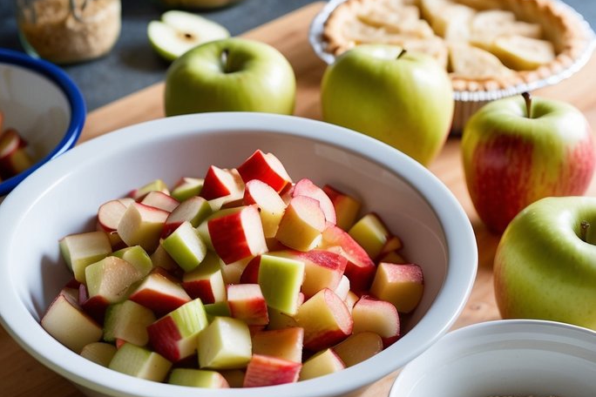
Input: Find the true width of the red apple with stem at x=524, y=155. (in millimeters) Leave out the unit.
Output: 85
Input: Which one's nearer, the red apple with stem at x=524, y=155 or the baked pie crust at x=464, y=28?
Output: red apple with stem
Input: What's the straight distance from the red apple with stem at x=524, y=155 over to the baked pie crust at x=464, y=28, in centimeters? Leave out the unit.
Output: 20.9
